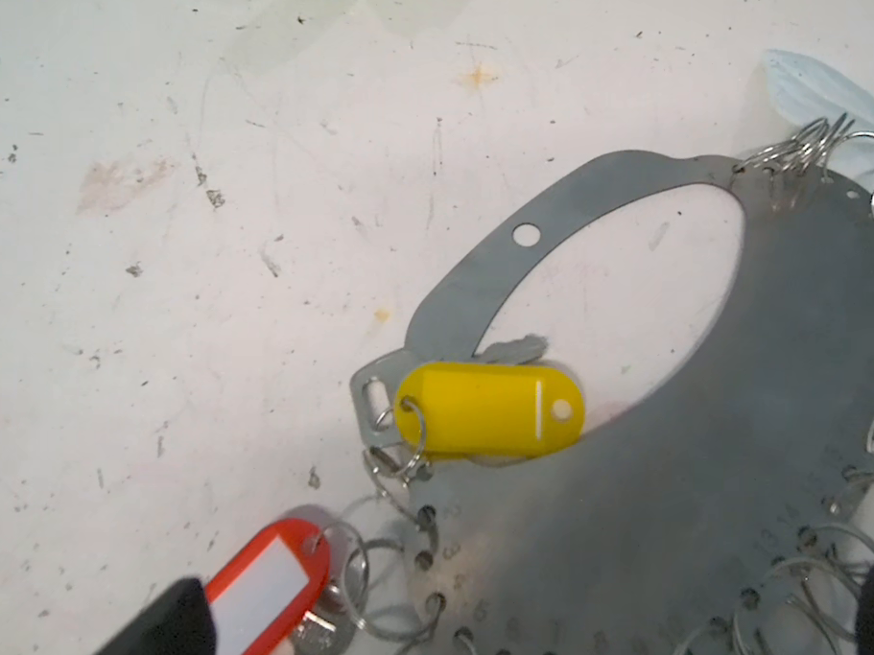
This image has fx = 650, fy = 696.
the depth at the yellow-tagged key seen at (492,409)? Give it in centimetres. Around 16.6 centimetres.
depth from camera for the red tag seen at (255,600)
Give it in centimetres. About 8.5 centimetres.
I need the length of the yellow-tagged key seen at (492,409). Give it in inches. I'd guess 1.9 inches.
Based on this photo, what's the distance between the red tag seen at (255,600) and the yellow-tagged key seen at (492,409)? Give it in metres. Somewhere around 0.085 metres.
